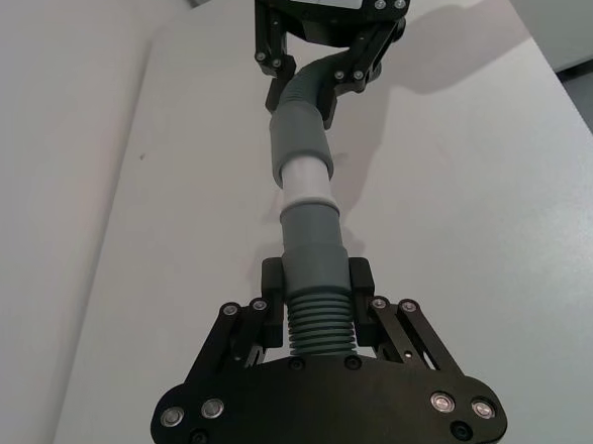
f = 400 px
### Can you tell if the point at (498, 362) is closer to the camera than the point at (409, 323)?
no

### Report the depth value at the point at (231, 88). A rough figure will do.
It's roughly 56 cm from the lens.

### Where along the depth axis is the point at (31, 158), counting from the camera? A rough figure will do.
The point at (31, 158) sits about 44 cm away.

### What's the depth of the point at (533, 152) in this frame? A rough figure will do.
34 cm.

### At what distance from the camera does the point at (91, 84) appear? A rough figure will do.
Roughly 56 cm.

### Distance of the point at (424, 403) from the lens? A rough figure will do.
Looks like 10 cm.

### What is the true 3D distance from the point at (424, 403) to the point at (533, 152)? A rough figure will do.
It comes to 31 cm.

